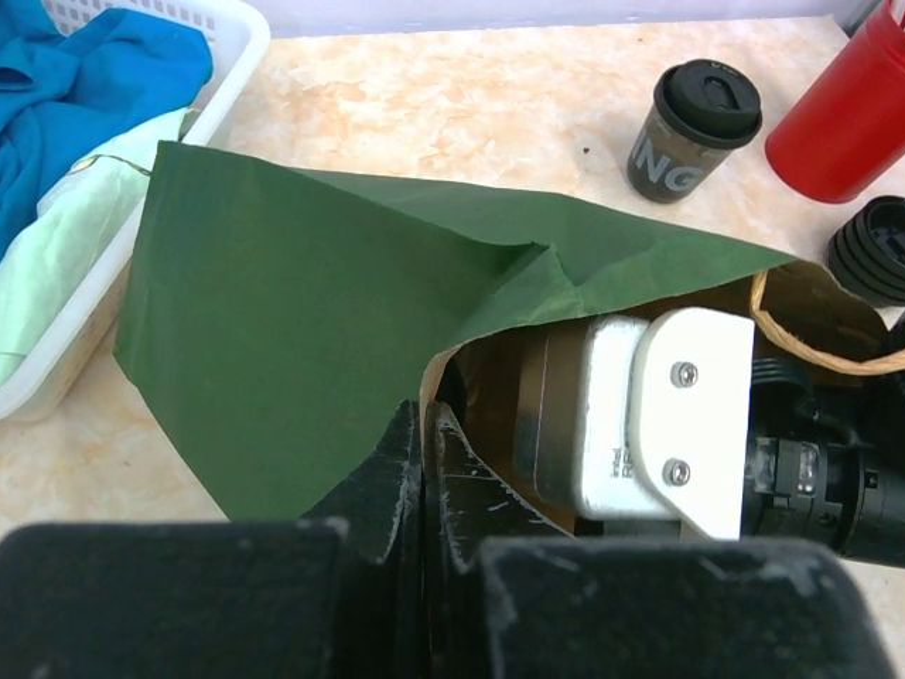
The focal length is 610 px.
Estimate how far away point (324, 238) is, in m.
0.182
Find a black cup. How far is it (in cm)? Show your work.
Location: (704, 113)
Endpoints: (653, 96), (720, 163)
Apparent size = sqrt((720 - 653)^2 + (163 - 96)^2) = 95 px
Real size ≈ 7.7 cm
Distance from the camera = focal length * real size / apparent size = 610 * 7.7 / 95 = 49.4 cm
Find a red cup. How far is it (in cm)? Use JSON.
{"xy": [888, 91], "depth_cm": 50.3}
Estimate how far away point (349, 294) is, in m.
0.173
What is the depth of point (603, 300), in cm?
12.7
